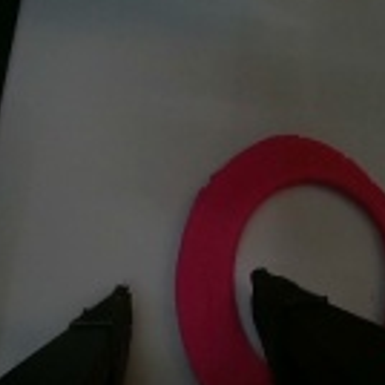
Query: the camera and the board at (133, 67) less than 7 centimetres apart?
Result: no
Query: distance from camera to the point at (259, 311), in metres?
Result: about 0.139 metres
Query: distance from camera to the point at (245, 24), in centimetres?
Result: about 17.8 centimetres
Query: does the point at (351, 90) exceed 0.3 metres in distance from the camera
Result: no
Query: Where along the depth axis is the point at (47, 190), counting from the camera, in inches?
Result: about 6.1 inches
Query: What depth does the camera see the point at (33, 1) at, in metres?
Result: about 0.175 metres
